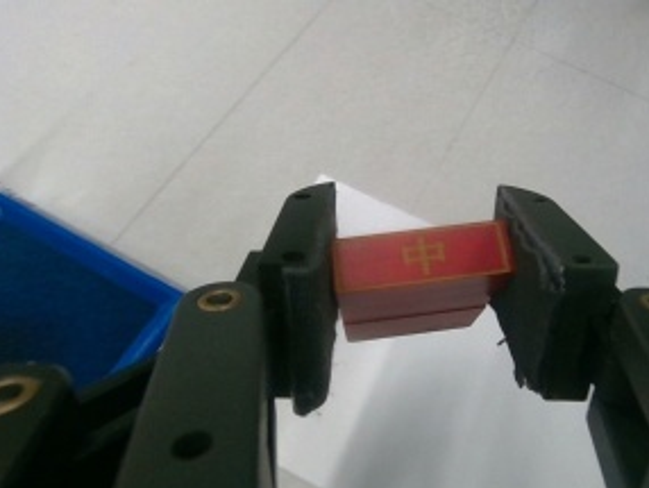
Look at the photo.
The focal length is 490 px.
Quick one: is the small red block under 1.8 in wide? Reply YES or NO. YES
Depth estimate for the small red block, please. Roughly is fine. The camera sees the small red block at a depth of 4 in.
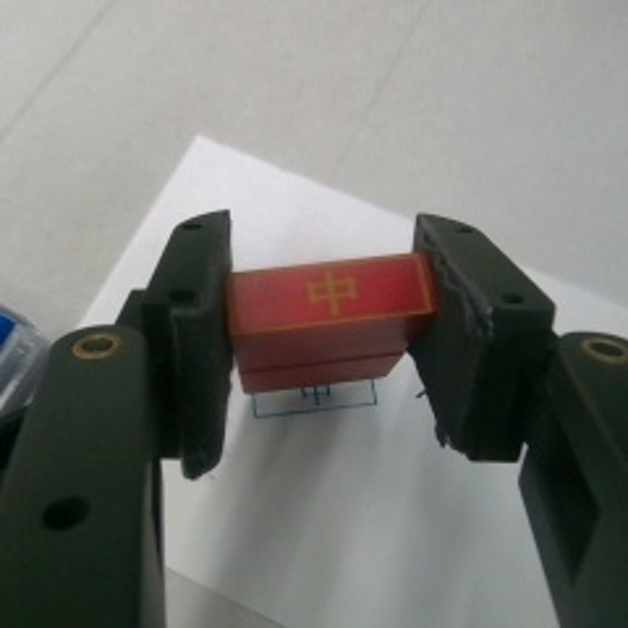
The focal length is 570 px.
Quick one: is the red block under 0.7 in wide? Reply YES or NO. NO
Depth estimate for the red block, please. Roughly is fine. The camera sees the red block at a depth of 4 in.
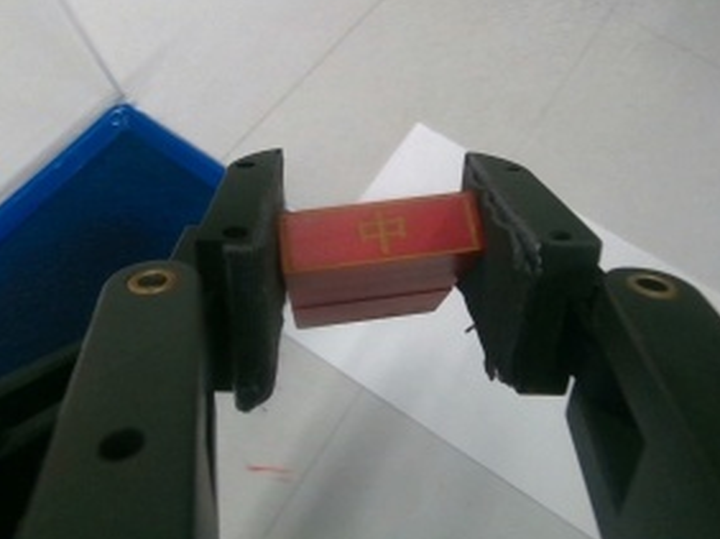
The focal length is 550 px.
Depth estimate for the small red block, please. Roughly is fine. The camera sees the small red block at a depth of 4 in.
